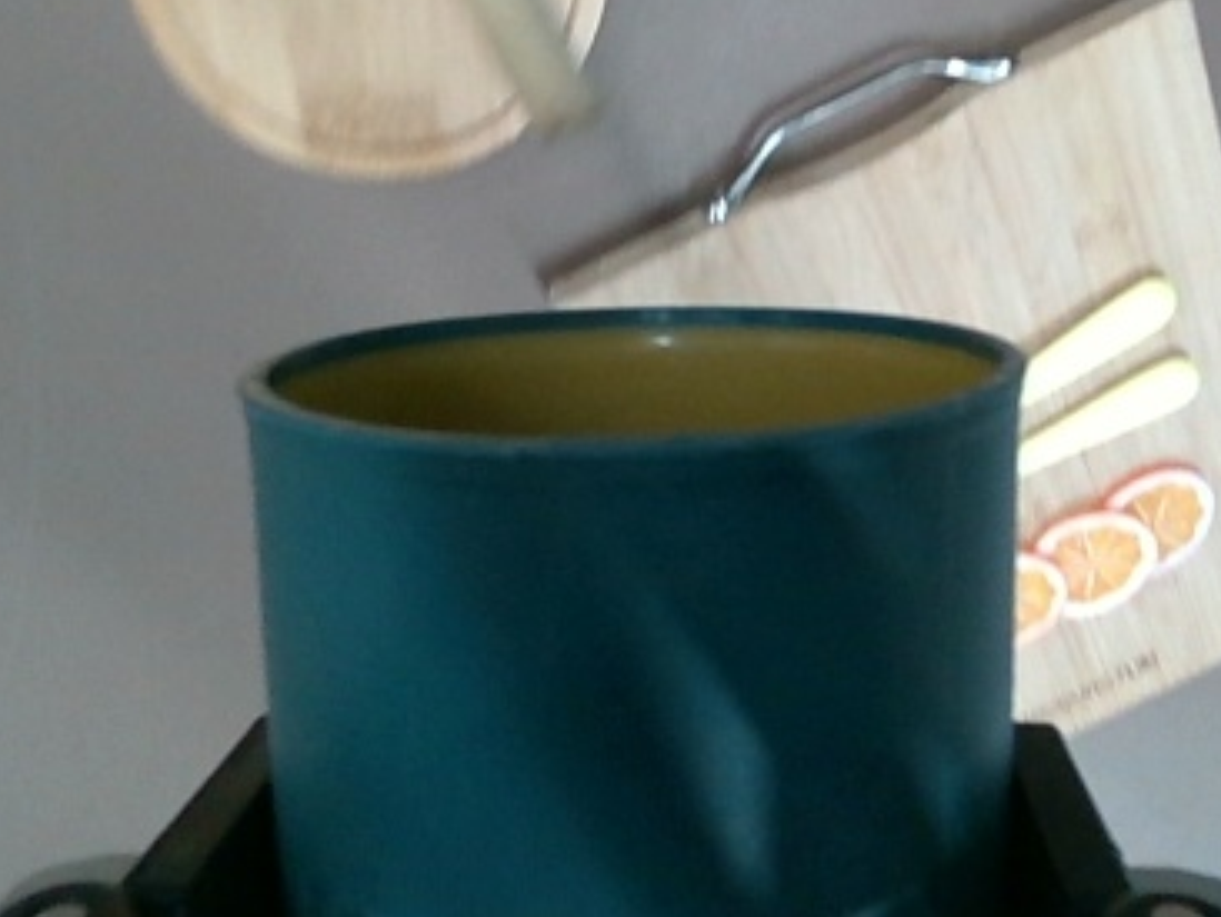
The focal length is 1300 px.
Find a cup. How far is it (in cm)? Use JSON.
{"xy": [635, 675], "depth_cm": 9.7}
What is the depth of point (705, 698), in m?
0.10
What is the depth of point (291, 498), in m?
0.11
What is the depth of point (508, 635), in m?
0.10
